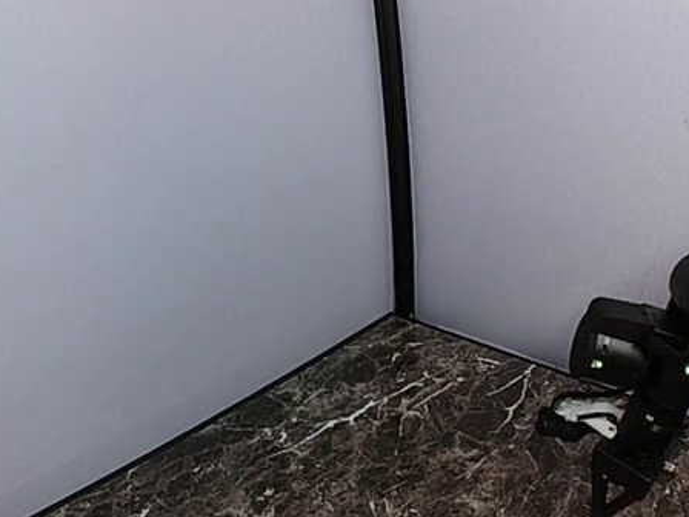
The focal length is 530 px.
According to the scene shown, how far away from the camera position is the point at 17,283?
0.528 metres

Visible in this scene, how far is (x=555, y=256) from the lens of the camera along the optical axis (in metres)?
0.807

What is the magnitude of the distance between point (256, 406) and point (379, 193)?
1.454 feet

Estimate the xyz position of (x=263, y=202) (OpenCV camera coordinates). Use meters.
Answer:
(-0.119, -0.084, 0.776)

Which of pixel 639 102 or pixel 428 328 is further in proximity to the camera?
pixel 428 328

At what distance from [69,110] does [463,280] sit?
2.348 ft

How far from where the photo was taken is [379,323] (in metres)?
0.990

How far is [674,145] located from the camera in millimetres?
618

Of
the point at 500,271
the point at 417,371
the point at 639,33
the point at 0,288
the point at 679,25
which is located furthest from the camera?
the point at 500,271

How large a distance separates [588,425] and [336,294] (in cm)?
53.9

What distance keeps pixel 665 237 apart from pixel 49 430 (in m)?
0.877

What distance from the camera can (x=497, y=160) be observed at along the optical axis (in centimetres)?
83.5

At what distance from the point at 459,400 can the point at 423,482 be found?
6.92 inches

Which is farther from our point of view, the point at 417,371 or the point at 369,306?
the point at 369,306

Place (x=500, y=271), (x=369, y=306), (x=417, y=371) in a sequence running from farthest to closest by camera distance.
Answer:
(x=369, y=306), (x=500, y=271), (x=417, y=371)

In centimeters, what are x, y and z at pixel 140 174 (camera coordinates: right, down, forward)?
(-25.3, -10.8, 62.3)

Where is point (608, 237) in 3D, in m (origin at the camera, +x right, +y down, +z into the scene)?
(0.398, -0.036, 0.731)

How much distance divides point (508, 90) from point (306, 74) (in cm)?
31.5

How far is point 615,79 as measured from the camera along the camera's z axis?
0.649 meters

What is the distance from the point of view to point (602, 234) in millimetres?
738

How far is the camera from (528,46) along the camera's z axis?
727 mm

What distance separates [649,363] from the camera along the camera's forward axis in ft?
1.266

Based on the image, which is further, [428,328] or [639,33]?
[428,328]
